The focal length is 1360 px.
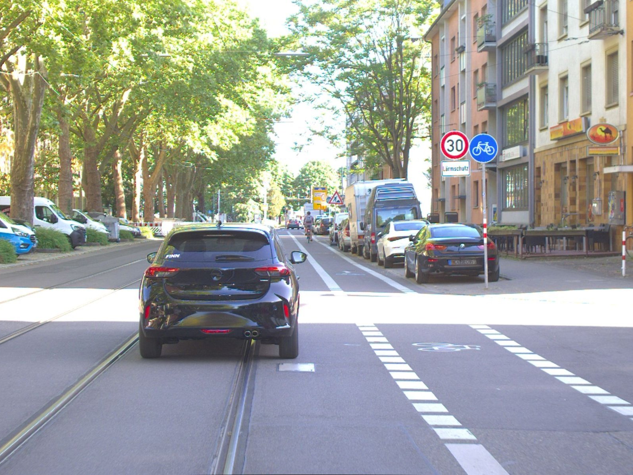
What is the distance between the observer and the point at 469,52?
3082 inches

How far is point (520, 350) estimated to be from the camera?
16.1 meters

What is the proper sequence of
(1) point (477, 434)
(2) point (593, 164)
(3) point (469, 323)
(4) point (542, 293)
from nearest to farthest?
(1) point (477, 434)
(3) point (469, 323)
(4) point (542, 293)
(2) point (593, 164)

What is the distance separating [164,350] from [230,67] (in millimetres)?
59629

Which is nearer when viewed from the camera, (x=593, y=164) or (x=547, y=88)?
(x=593, y=164)

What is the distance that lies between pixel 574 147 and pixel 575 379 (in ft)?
123

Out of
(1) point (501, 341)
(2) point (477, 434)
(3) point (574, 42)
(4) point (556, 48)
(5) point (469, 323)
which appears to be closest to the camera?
(2) point (477, 434)

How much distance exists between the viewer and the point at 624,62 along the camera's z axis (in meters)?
43.4

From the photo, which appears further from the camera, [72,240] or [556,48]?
[72,240]

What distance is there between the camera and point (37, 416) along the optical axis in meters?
10.6

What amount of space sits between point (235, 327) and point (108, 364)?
1.56 m

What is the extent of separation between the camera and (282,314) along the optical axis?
533 inches

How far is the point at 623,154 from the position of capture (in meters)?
41.2

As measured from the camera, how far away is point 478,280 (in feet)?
106

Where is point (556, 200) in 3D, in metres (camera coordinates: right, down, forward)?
(9.43, -1.44, 53.41)

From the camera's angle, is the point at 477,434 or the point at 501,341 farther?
the point at 501,341

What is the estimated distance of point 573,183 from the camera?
51343mm

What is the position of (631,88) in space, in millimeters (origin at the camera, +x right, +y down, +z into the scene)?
(9687, -4559, 41806)

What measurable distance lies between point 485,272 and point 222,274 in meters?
17.9

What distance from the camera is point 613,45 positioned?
44313mm

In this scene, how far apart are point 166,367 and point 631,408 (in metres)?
4.76

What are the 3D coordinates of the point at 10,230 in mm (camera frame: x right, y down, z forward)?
(-10948, -245, 48263)

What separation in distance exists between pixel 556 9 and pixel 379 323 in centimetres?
3675
